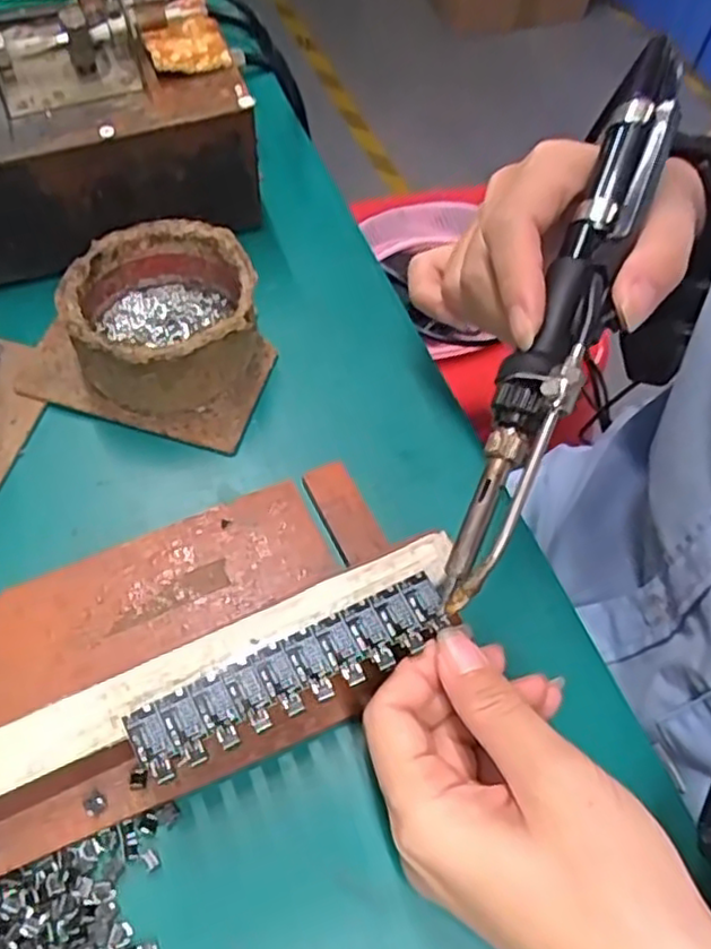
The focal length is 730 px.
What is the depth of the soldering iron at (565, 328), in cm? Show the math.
Edges: (668, 38), (449, 621)
Physical size across the view ≈ 20.5 cm
Size in pixels = √((668 - 449)² + (621 - 38)²) = 623 px
Depth = focal length · physical size / size in pixels = 730 · 20.5 / 623 = 24.0 cm
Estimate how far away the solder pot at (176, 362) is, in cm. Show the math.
Edges: (57, 318), (256, 318)
Physical size across the view ≈ 9.0 cm
Size in pixels = 256 - 57 = 199 px
Depth = focal length · physical size / size in pixels = 730 · 9.0 / 199 = 33.0 cm
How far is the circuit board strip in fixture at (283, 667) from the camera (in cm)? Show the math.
Edges: (133, 754), (440, 599)
Physical size across the view ≈ 11.1 cm
Size in pixels = √((440 - 133)² + (754 - 599)²) = 344 px
Depth = focal length · physical size / size in pixels = 730 · 11.1 / 344 = 23.6 cm
